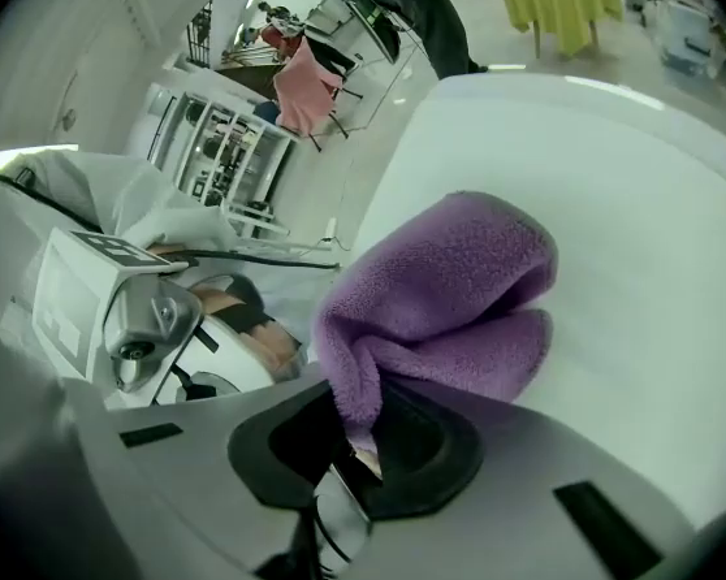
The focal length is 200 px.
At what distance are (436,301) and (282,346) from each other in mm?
95

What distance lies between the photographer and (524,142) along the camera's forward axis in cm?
10.2

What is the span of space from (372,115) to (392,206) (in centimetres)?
186.1

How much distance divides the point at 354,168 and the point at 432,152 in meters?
1.536

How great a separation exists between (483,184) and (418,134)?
0.094 metres

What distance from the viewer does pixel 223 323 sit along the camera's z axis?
8.8 cm

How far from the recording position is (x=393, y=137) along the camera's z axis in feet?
3.901

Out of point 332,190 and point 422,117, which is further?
point 332,190

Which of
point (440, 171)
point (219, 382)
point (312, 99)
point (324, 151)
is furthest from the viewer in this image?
point (324, 151)

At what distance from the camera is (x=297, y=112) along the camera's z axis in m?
1.293

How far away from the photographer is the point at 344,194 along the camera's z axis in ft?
4.805

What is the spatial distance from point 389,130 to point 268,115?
7.626 ft

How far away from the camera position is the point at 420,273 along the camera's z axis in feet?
0.332

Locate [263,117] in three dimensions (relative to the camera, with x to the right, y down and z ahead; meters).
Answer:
(-1.494, -2.548, 2.108)

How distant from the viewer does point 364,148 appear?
136.9 cm

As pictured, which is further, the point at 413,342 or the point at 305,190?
the point at 305,190

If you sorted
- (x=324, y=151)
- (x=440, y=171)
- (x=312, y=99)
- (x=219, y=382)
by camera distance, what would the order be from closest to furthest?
(x=219, y=382)
(x=440, y=171)
(x=312, y=99)
(x=324, y=151)

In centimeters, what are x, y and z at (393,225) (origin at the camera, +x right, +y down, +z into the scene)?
(2.9, -6.0, 17.6)

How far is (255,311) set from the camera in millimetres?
122

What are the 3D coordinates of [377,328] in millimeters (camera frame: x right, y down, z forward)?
(8, 20, 102)

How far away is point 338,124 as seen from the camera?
151.0 centimetres
